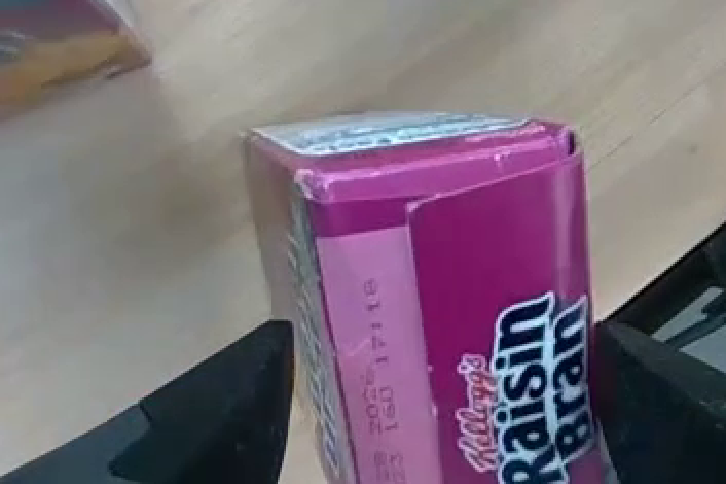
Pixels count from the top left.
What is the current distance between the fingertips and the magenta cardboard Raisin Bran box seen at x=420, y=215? 0.032 meters
